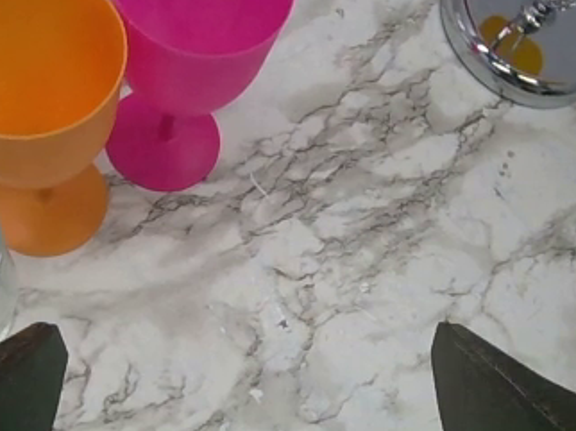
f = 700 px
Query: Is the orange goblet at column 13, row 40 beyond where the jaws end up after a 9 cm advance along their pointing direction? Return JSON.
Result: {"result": true}
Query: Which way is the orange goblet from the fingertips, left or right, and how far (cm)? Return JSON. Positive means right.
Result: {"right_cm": -11.5}
